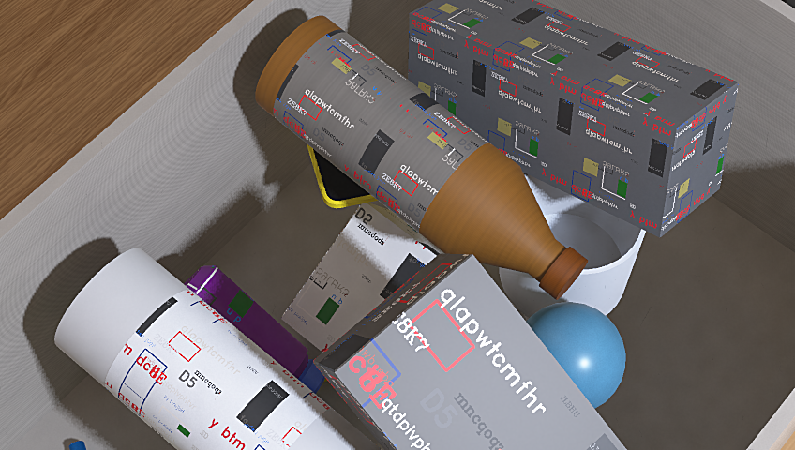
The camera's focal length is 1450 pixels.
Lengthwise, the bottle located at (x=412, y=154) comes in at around 22.4 cm.
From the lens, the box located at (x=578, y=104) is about 83.9 cm away.
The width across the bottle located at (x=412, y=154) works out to 6.7 cm.
